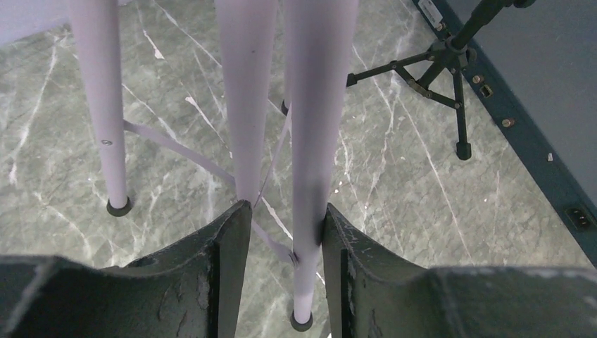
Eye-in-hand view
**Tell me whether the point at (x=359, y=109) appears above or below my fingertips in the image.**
In the image, the point at (x=359, y=109) is above the fingertips.

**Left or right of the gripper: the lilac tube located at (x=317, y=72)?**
Right, judging by the image.

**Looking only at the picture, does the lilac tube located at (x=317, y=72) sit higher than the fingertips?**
Yes.

